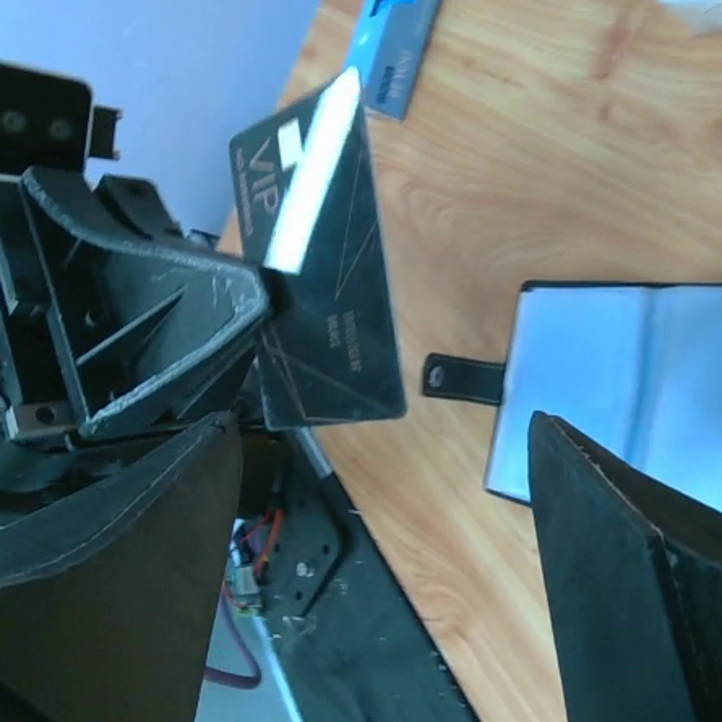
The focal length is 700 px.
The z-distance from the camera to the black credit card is 17.8 centimeters.
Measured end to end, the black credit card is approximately 8.5 centimeters.
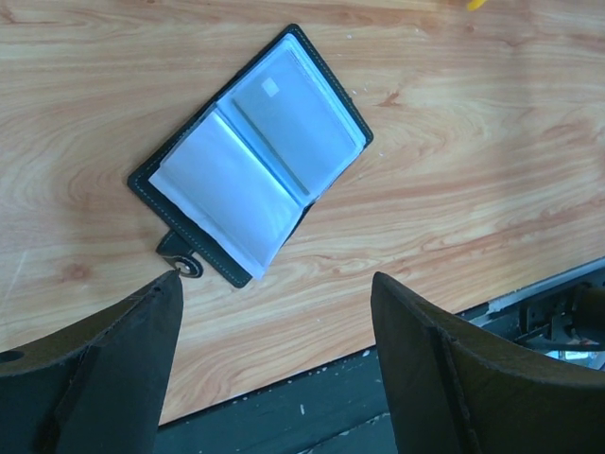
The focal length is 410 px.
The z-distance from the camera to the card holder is 26.0 centimeters.
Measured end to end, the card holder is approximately 17.1 centimeters.
